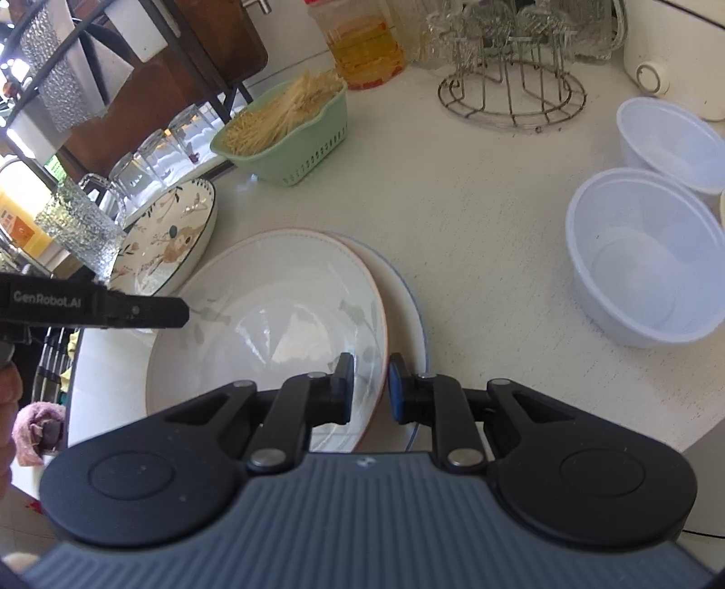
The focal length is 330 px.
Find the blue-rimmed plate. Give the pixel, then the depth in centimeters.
403,308, 16.9 centimeters

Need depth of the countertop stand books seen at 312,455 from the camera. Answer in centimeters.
No countertop stand books in this image.

